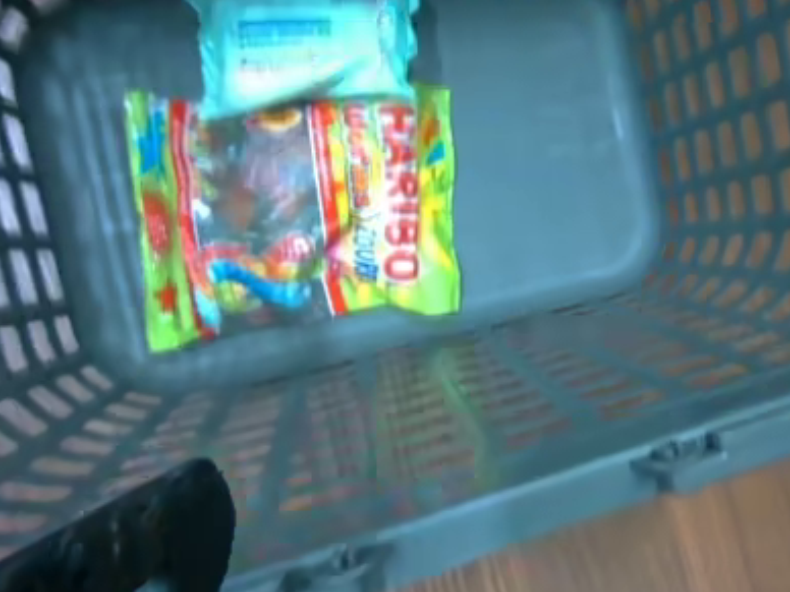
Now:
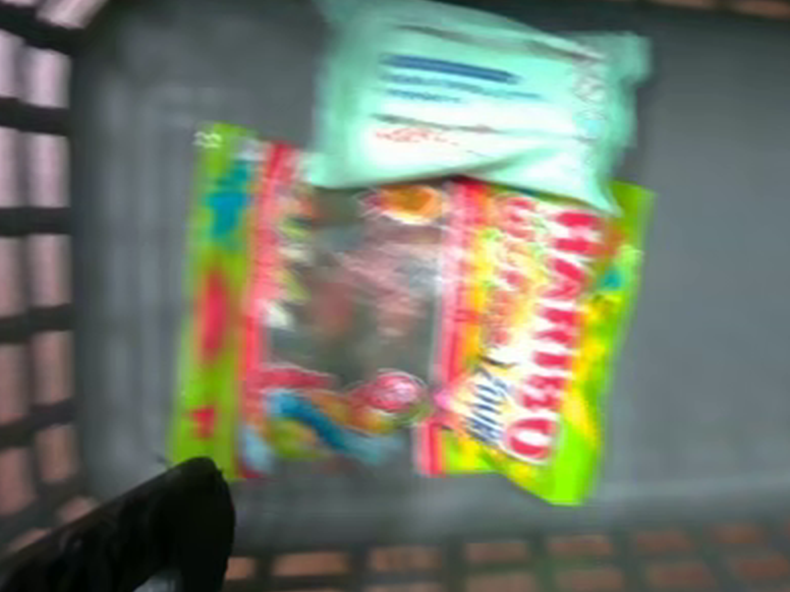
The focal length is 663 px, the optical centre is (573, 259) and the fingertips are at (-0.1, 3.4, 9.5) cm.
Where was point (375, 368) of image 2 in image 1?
[280, 234]
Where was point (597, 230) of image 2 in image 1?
[412, 115]
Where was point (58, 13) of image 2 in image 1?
[6, 34]
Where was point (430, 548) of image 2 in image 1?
[348, 367]
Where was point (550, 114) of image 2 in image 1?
[360, 41]
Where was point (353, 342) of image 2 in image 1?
[260, 220]
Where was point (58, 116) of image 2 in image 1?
[15, 109]
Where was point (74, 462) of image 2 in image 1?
[73, 342]
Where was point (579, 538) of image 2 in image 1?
[458, 339]
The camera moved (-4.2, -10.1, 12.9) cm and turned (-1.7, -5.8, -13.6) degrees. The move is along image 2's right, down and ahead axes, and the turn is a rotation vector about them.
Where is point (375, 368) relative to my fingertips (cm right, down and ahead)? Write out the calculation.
Match in image 1: (280, 234)
Lens distortion: small
Without the rotation = (280, 234) rotated by (1.7, 5.8, 13.6) degrees = (371, 158)
Shift in y = 158 − 368 = -210 px
Pixels from centre = 158 − 259 = -101 px
Depth = (focal length × move down − pixels from centre × move ahead) ÷ shift = (663 × (-10.1) − (-101) × 12.9) ÷ (-210) = (-6696.3 − (-1302.9)) ÷ (-210) = -5393.4 ÷ (-210) = 25.7 cm
Right of the camera = (x − centre x) × depth ÷ focal length = (375 − 573) × 25.7 ÷ 663 = -7.7 cm
Down from the camera = (y − centre y) × depth ÷ focal length = (368 − 259) × 25.7 ÷ 663 = 4.2 cm
From the fingertips = (right, down, depth) − fingertips = (-7.7, 4.2, 25.7) − (-0.1, 3.4, 9.5) = (-7.6, 0.8, 16.2) cm
Between the fingers? no
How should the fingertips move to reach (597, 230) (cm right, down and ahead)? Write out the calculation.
Match in image 1: (412, 115)
Lens distortion: small
Without the rotation = (412, 115) rotated by (1.7, 5.8, 13.6) degrees = (520, 71)
Shift in y = 71 − 230 = -159 px
Pixels from centre = 71 − 259 = -188 px
Depth = (focal length × move down − pixels from centre × move ahead) ÷ shift = (663 × (-10.1) − (-188) × 12.9) ÷ (-159) = (-6696.3 − (-2425.2)) ÷ (-159) = -4271.1 ÷ (-159) = 26.9 cm
Right of the camera = (x − centre x) × depth ÷ focal length = (597 − 573) × 26.9 ÷ 663 = 1.0 cm
Down from the camera = (y − centre y) × depth ÷ focal length = (230 − 259) × 26.9 ÷ 663 = -1.2 cm
From the fingertips = (right, down, depth) − fingertips = (1.0, -1.2, 26.9) − (-0.1, 3.4, 9.5) = (1.1, -4.6, 17.4) cm
Between the fingers? no
